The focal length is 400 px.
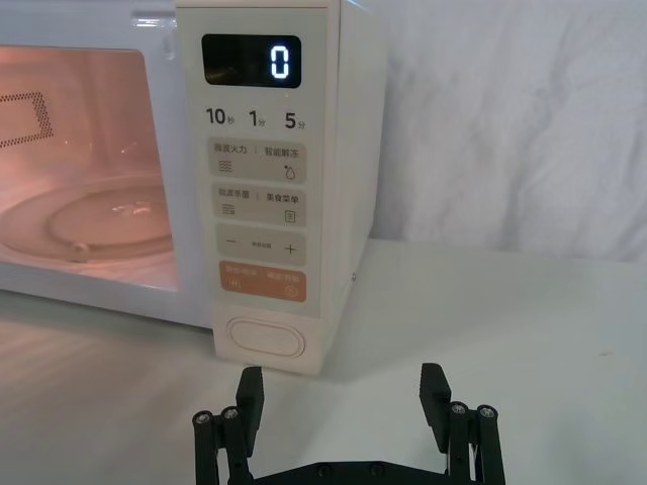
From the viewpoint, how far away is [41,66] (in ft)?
1.63

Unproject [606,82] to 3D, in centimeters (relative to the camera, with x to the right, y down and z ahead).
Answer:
(33.9, -19.5, 47.1)

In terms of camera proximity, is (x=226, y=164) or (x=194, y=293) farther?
(x=194, y=293)

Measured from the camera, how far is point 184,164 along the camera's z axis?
0.23 m

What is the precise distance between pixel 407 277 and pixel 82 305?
0.32 meters

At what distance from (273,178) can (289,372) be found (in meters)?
0.16

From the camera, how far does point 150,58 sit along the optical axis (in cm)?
21.0

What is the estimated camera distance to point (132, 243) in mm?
378

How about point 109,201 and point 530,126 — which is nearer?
point 109,201

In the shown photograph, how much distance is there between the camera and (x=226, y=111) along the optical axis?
0.699 ft

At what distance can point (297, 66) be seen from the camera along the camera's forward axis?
7.68 inches

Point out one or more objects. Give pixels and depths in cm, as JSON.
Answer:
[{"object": "button", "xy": [265, 338], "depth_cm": 27.8}]

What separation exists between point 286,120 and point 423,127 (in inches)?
14.36

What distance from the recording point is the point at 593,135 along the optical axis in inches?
19.56

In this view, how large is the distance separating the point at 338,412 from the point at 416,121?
15.47 inches

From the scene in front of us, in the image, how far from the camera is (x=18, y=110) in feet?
1.57

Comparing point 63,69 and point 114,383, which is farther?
point 63,69

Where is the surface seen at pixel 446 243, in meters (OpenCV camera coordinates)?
(0.182, -0.003, 0.587)
